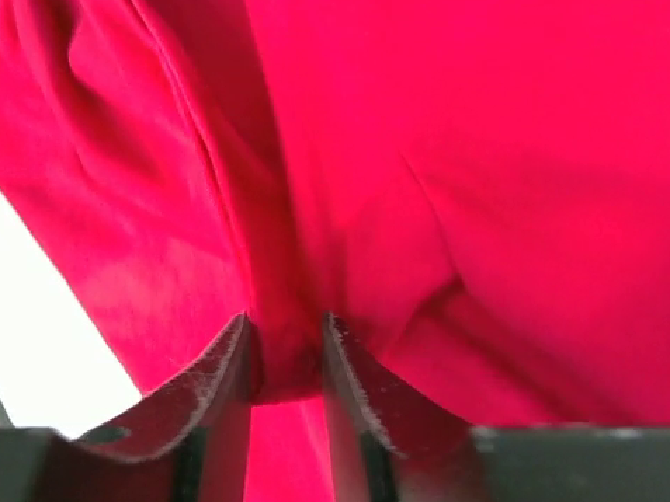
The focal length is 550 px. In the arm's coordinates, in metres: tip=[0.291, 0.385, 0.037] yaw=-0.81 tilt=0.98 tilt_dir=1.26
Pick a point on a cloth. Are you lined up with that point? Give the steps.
Cloth: at (454, 132)
Spot straight below the gripper: (286, 328)
Error right in the picture ≈ 0.040 m
Error up in the picture ≈ 0.052 m
Picture right, in the arm's axes = (cos(yaw), sin(yaw)) = (cos(-0.81), sin(-0.81)) = (0.689, -0.724)
Picture up, in the arm's axes = (-sin(yaw), cos(yaw)) = (0.724, 0.689)
Move = error right × picture right + error up × picture up = 0.040 × (0.689, -0.724) + 0.052 × (0.724, 0.689) = (0.065, 0.007) m
Target = tip + move = (0.291, 0.385) + (0.065, 0.007) = (0.356, 0.392) m
Distance to move = √(0.065² + 0.007²) = 0.065 m
Lined up (within 0.02 m)? 0.065 ≥ 0.02, so no
